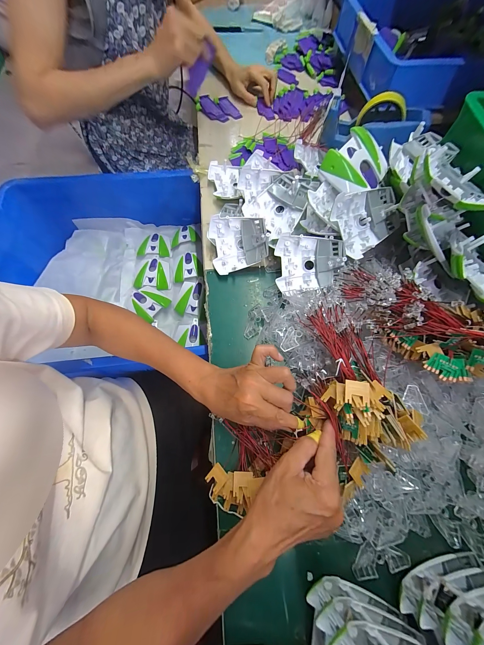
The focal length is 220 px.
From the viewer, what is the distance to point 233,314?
37.9 cm

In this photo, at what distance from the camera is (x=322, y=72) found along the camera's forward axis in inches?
24.27

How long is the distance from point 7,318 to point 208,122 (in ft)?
2.052

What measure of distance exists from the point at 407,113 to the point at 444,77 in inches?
3.63

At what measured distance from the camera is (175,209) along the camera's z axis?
26.62 inches

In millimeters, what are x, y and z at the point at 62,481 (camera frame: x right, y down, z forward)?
(-222, 197, 274)

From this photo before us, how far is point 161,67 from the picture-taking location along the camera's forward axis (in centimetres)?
42.1

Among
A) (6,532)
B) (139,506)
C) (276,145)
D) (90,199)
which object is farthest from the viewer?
(90,199)

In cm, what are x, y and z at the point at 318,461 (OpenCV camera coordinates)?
(7.9, 14.4, 22.8)

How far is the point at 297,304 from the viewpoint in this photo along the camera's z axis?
34.3 centimetres

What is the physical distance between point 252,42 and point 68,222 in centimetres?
84.5

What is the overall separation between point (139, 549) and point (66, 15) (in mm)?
925

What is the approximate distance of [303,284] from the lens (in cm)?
37.4

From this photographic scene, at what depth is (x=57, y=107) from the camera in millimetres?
404

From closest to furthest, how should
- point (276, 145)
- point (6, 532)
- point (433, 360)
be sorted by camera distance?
point (6, 532), point (433, 360), point (276, 145)

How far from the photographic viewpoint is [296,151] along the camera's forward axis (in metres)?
0.453

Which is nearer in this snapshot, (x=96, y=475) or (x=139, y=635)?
(x=139, y=635)

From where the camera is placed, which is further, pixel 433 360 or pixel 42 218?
pixel 42 218

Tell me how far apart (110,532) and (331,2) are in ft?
4.486

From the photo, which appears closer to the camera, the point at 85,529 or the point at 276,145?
the point at 85,529

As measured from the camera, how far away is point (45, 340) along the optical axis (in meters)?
0.265

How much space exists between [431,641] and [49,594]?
37.2 cm

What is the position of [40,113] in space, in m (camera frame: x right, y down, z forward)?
(-0.377, -0.390, 0.414)
